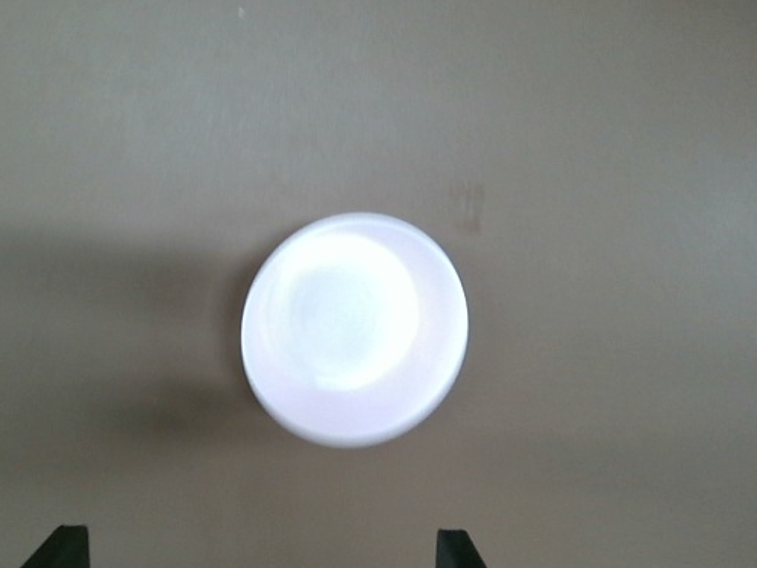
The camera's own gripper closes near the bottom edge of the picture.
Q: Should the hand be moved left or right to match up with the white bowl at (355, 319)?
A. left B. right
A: B
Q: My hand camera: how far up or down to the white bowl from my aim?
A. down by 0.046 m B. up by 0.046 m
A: B
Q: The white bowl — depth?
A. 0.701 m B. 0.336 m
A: B
